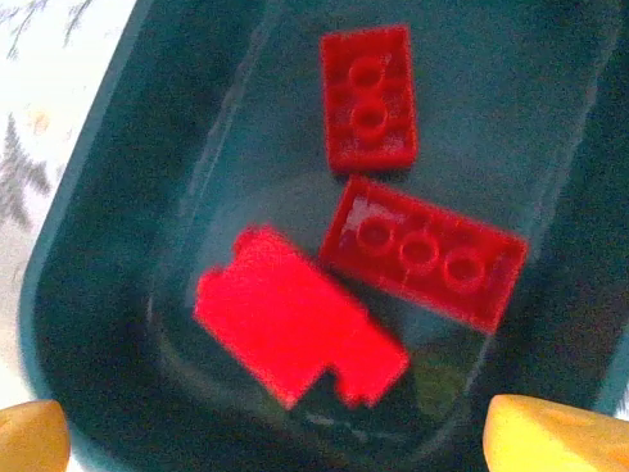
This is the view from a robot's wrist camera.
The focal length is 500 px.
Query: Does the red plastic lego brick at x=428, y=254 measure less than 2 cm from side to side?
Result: No
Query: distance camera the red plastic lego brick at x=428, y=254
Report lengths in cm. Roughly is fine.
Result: Approx. 17 cm
